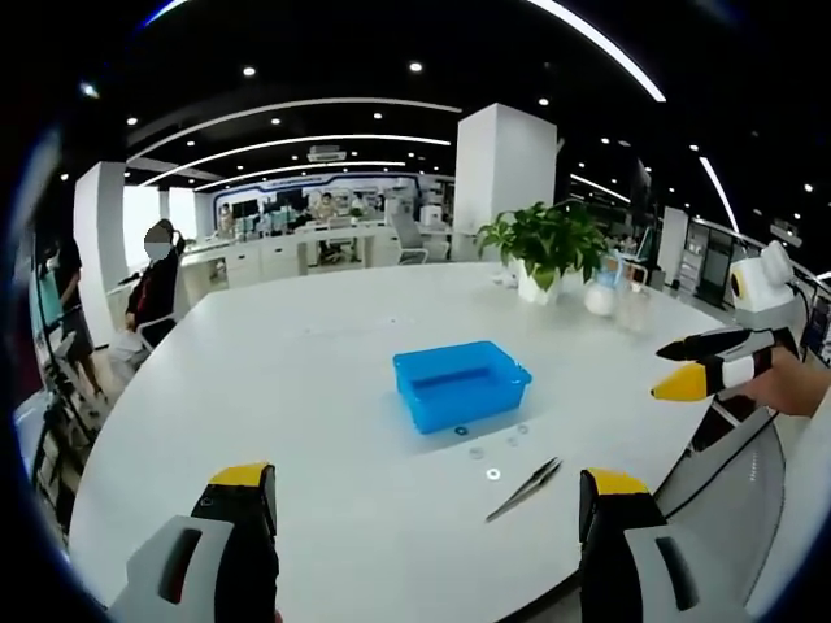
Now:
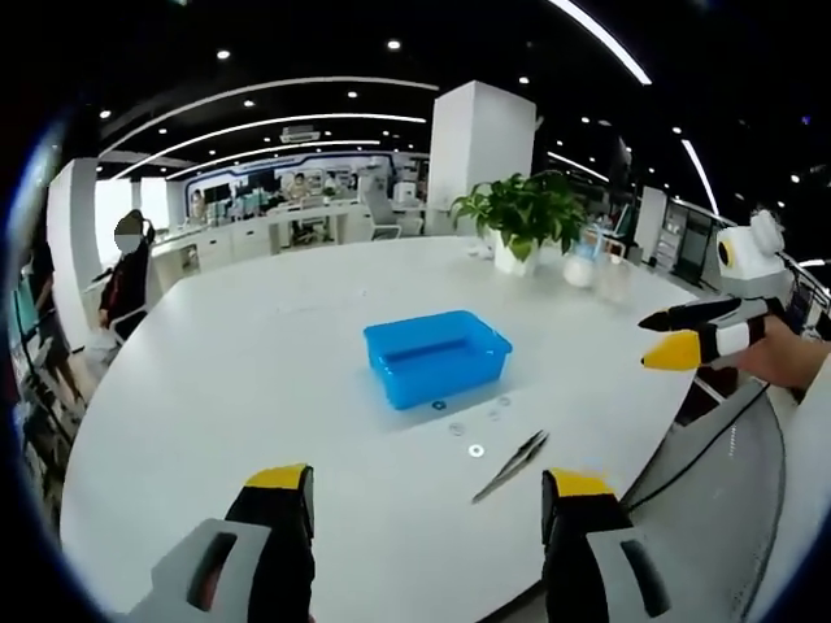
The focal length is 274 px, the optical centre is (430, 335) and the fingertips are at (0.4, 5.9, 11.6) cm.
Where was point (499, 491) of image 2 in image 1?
[512, 512]
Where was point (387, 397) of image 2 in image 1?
[413, 422]
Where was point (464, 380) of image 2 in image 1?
[485, 408]
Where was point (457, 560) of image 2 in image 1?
[469, 572]
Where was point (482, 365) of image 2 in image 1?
[503, 394]
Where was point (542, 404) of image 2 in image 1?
[559, 432]
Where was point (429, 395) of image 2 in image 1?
[452, 421]
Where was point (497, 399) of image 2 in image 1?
[516, 426]
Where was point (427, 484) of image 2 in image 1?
[446, 503]
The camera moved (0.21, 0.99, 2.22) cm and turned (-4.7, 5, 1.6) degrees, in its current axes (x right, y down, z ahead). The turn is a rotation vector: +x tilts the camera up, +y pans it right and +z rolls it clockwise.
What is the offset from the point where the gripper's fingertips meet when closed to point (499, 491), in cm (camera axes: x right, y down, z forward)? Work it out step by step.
Same point in image 1: (512, 512)
Lens distortion: too large to triangulate
Depth ~ 22.7 cm
Right of the camera ~ 6.7 cm
Down from the camera ~ 15.0 cm
From the fingertips = (right, down, depth) - fingertips = (6.7, 15.0, 22.7) - (0.4, 5.9, 11.6) = (6.3, 9.1, 11.1) cm
Between the fingers? no
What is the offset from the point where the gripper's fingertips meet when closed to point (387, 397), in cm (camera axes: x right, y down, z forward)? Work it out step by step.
Same point in image 1: (413, 422)
Lens distortion: small
With the camera's turn undone = (413, 422) rotated by (4.7, -5, -1.6) degrees = (392, 399)
Shift in x = 392 - 387 = 5 px, too small to triangulate
Depth ~ 32.0 cm
Right of the camera ~ -5.1 cm
Down from the camera ~ 7.5 cm
From the fingertips = (right, down, depth) - fingertips = (-5.1, 7.5, 32.0) - (0.4, 5.9, 11.6) = (-5.5, 1.6, 20.4) cm
Between the fingers? no
